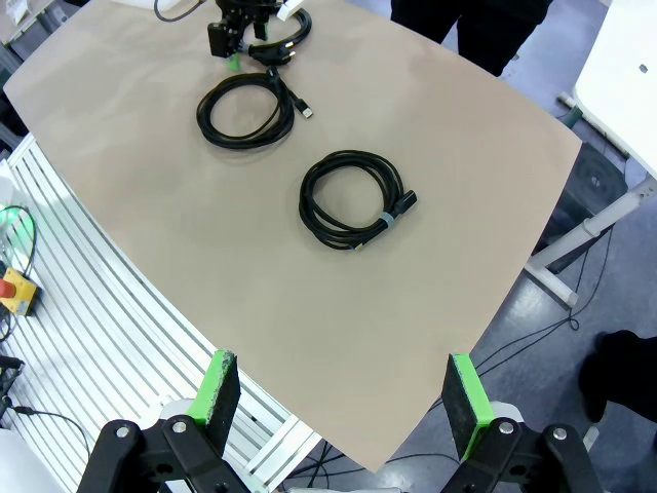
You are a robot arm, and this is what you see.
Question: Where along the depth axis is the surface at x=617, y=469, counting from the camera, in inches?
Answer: 42.5 inches

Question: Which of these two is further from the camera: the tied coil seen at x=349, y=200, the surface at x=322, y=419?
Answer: The tied coil seen at x=349, y=200

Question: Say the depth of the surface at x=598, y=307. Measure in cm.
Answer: 128.9 centimetres

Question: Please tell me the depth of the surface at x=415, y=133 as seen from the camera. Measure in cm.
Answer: 50.9 centimetres

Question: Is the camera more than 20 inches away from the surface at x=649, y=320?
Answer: Yes

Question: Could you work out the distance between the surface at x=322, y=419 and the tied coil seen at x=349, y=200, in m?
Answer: 0.277 metres

